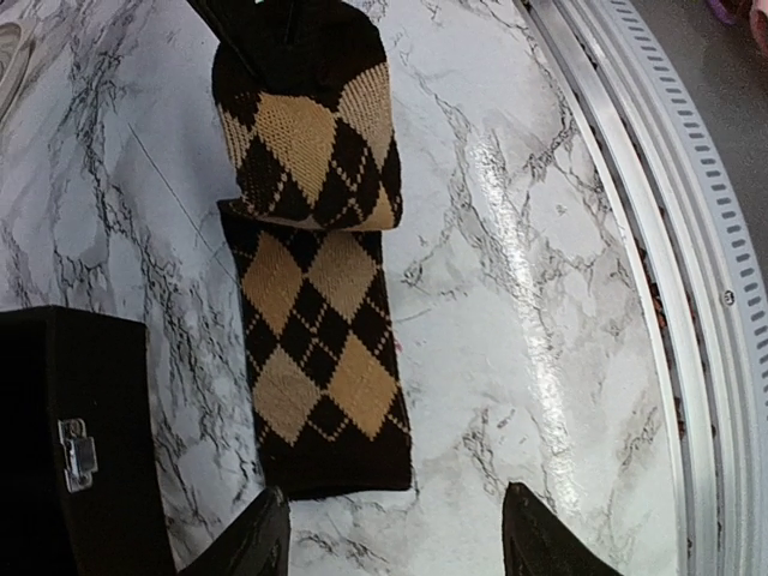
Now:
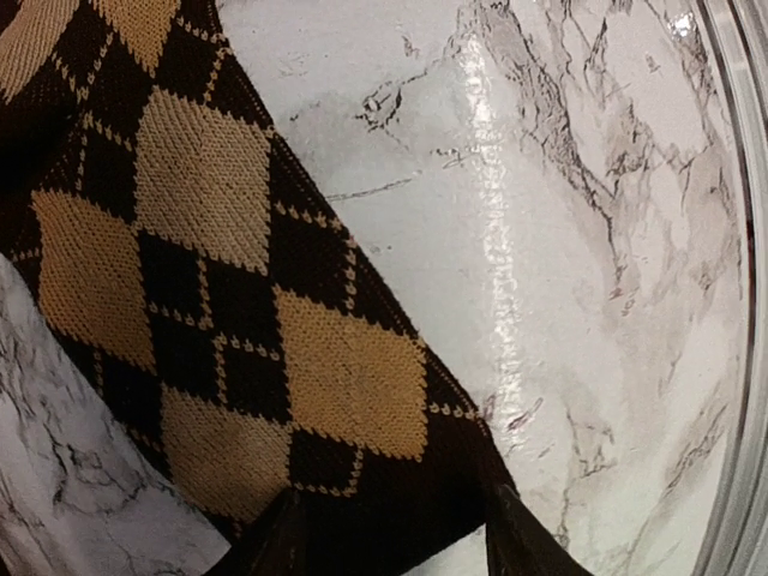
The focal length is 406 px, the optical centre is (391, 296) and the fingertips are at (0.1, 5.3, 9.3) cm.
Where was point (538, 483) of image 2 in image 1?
[522, 460]
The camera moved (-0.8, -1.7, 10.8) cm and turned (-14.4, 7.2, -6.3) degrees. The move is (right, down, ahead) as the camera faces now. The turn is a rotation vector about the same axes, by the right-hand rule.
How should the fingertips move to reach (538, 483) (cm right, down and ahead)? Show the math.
In image 1: (522, 460)
Lens distortion: large, but it has little effect on this depth
With the camera's turn undone = (522, 460) rotated by (14.4, -7.2, 6.3) degrees = (449, 357)
Disparity in y = 357 - 483 = -126 px
Pixels from centre = 357 - 296 = 61 px
Depth = (focal length × move down - pixels from centre × move ahead) / disparity = (406 × (-1.7) - 61 × 10.8) / (-126) = (-690.2 - 658.8) / (-126) = -1349 / (-126) = 10.7 cm
Right of the camera ≈ 4.4 cm
Down from the camera ≈ 5.6 cm
Offset = (right, down, depth) - fingertips = (4.4, 5.6, 10.7) - (0.1, 5.3, 9.3) = (4.3, 0.3, 1.4) cm
Between the fingers? maybe
